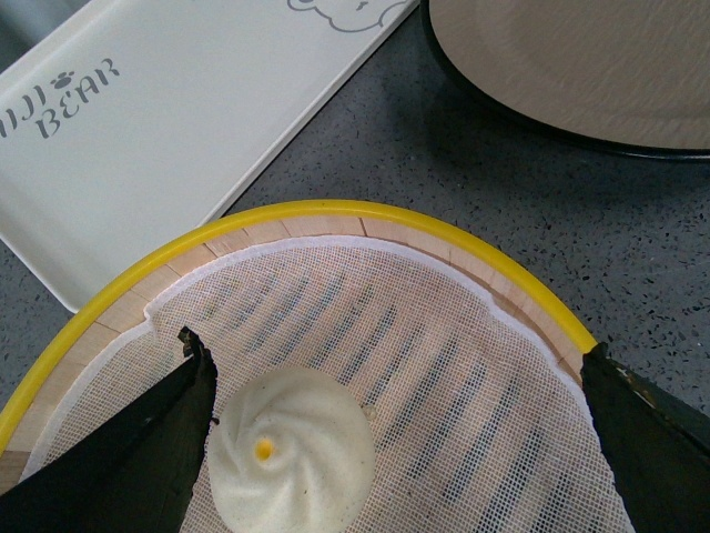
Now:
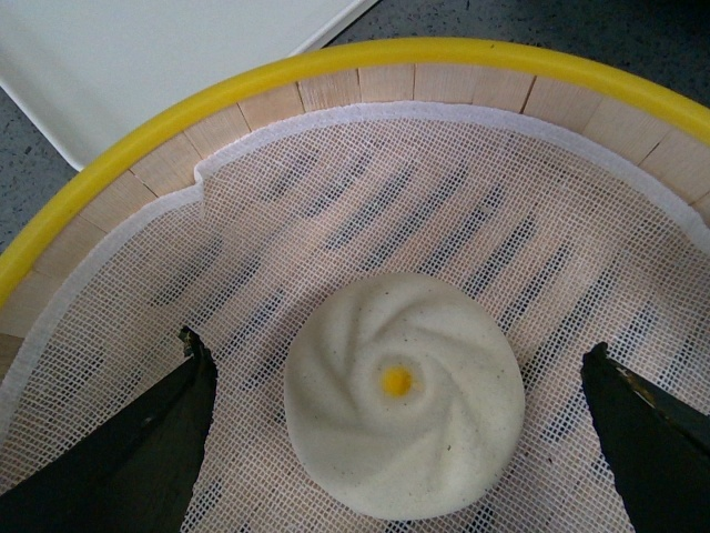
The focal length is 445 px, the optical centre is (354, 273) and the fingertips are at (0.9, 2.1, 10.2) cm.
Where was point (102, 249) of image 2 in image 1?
[83, 377]
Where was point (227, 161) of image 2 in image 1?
[168, 299]
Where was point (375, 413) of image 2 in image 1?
[252, 474]
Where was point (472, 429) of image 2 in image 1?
[318, 476]
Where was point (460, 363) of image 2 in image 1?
[309, 431]
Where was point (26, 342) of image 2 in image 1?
[32, 454]
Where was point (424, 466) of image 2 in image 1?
[287, 507]
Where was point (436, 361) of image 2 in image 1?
[290, 433]
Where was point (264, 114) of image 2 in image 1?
[187, 265]
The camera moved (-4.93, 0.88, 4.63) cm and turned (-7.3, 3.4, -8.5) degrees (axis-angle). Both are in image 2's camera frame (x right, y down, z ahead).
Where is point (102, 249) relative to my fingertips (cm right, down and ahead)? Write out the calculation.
Same point in image 1: (83, 377)
Lens distortion: small
Corrected for the turn = (83, 377) rotated by (7.3, -3.4, 8.5) degrees = (42, 278)
Parallax in x = 42 - 102 = -60 px
Pixels from centre = 42 - 354 = -312 px
Depth = (focal length * move right - pixels from centre * move ahead) / parallax = (445 * (-4.93) - (-312) * 4.63) / (-60) = (-2193.85 - (-1444.56)) / (-60) = -749.29 / (-60) = 12.5 cm
Right of the camera = (x - centre x) * depth / focal length = (102 - 354) * 12.5 / 445 = -7.1 cm
Down from the camera = (y - centre y) * depth / focal length = (249 - 273) * 12.5 / 445 = -0.7 cm
Offset = (right, down, depth) - fingertips = (-7.1, -0.7, 12.5) - (0.9, 2.1, 10.2) = (-8.0, -2.8, 2.3) cm
Is that point where the fingertips would close? no
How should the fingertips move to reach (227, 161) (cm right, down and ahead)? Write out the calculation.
Same point in image 1: (168, 299)
Lens distortion: small
Corrected for the turn = (168, 299) rotated by (7.3, -3.4, 8.5) degrees = (138, 212)
Parallax in x = 138 - 227 = -89 px
Pixels from centre = 138 - 354 = -216 px
Depth = (focal length * move right - pixels from centre * move ahead) / parallax = (445 * (-4.93) - (-216) * 4.63) / (-89) = (-2193.85 - (-1000.08)) / (-89) = -1193.77 / (-89) = 13.4 cm
Right of the camera = (x - centre x) * depth / focal length = (227 - 354) * 13.4 / 445 = -3.8 cm
Down from the camera = (y - centre y) * depth / focal length = (161 - 273) * 13.4 / 445 = -3.4 cm
Offset = (right, down, depth) - fingertips = (-3.8, -3.4, 13.4) - (0.9, 2.1, 10.2) = (-4.7, -5.5, 3.2) cm
Is that point where the fingertips would close? no
